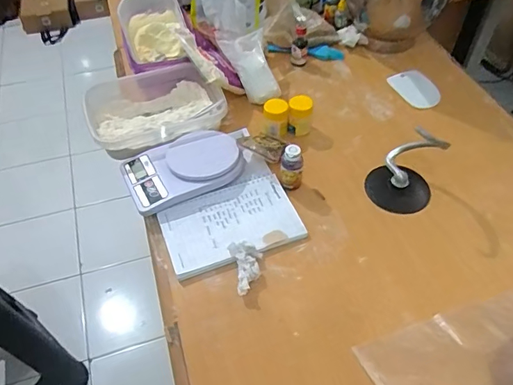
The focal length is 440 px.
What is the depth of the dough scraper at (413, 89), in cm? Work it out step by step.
Opposite edges: (399, 72), (433, 107)
Physical span ~ 10.3 cm
Span in the image = sqrt((433 - 399)**2 + (107 - 72)**2) = 49 px
Distance from the camera = focal length * physical span / span in the image = 440 * 10.3 / 49 = 92.5 cm
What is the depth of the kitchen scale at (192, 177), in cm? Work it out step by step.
Opposite edges: (124, 179), (247, 131)
Physical span ~ 22.4 cm
Span in the image = sqrt((247 - 124)**2 + (179 - 131)**2) = 132 px
Distance from the camera = focal length * physical span / span in the image = 440 * 22.4 / 132 = 74.7 cm
